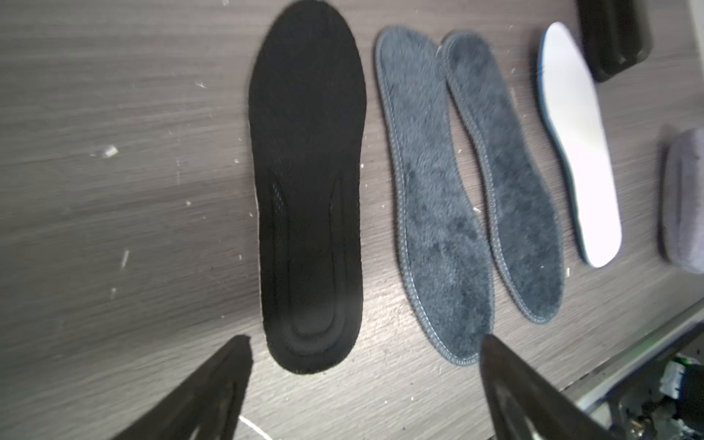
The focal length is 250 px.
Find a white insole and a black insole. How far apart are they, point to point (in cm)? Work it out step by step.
White insole: pixel (565, 83), depth ~ 24.3 cm
Black insole: pixel (306, 87), depth ~ 16.9 cm
Difference across the image ~ 24.4 cm
Depth difference = 24.3 - 16.9 = 7.4 cm
Distance = sqrt(difference across the image**2 + depth difference**2) = sqrt(24.4**2 + 7.4**2) = 25.5 cm
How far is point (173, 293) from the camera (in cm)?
14.2
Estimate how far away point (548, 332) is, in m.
0.231
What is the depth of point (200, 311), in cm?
14.6
